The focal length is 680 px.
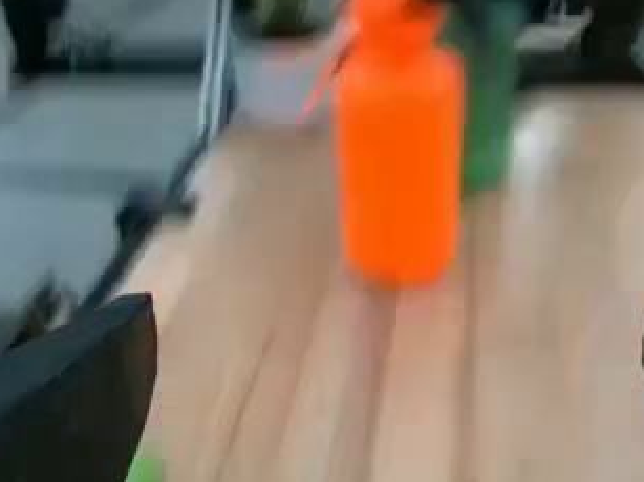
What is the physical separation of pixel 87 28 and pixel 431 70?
0.55 meters

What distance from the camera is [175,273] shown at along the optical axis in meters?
0.47

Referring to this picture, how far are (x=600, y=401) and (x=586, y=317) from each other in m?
0.06

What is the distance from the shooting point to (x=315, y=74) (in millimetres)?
601

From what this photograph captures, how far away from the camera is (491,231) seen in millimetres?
479

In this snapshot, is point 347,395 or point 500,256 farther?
point 500,256

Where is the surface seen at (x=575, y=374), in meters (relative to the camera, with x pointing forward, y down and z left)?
(0.366, 0.071, -0.137)

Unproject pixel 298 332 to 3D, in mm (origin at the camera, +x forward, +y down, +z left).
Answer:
(410, 54, 13)

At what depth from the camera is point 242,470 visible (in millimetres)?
333

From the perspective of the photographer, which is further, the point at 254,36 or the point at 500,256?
the point at 254,36

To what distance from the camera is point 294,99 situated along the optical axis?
0.61 metres

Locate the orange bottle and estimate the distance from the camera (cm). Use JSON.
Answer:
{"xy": [397, 126], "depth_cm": 36.8}

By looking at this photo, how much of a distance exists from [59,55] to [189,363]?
513 millimetres

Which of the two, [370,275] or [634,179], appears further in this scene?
[634,179]

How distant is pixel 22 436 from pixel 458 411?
30.7cm

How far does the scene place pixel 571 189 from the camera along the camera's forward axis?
0.51 meters

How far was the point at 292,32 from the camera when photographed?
0.59 metres

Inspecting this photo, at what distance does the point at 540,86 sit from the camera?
0.67 m
